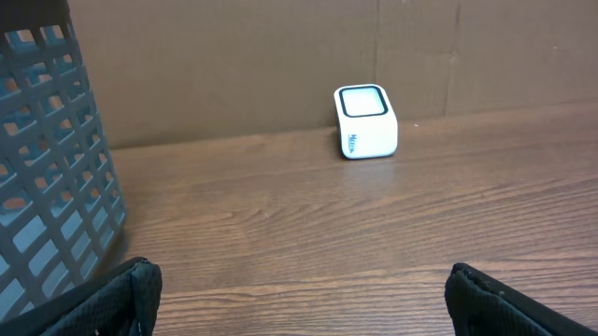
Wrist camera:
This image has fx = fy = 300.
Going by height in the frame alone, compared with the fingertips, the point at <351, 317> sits lower.
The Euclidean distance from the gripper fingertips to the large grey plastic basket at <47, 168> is 232 millimetres.
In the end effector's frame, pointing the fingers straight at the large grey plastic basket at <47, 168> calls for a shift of 189 millimetres to the left and 27 millimetres down.
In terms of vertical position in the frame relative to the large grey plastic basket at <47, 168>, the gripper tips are further down.
